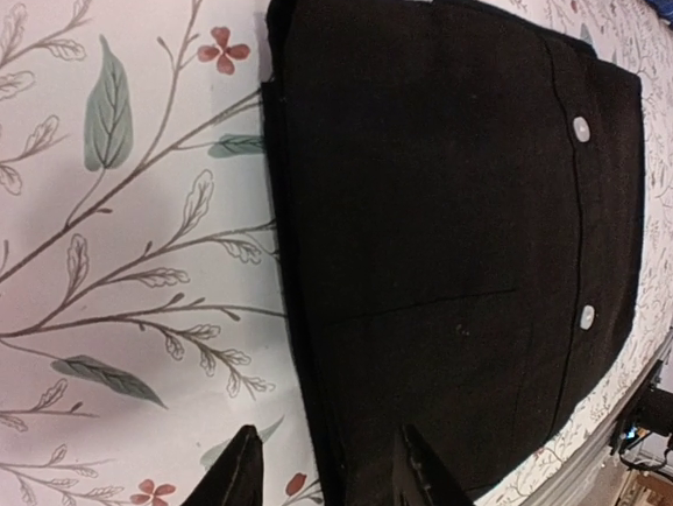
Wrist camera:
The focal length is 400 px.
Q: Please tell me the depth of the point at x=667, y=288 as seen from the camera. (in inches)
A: 17.0 inches
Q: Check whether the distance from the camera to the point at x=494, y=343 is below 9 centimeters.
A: No
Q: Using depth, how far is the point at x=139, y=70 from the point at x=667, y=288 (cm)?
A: 63.6 centimeters
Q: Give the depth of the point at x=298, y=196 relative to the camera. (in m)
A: 0.106 meters
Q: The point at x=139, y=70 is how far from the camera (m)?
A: 0.086 meters
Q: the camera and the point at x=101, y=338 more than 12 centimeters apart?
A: No
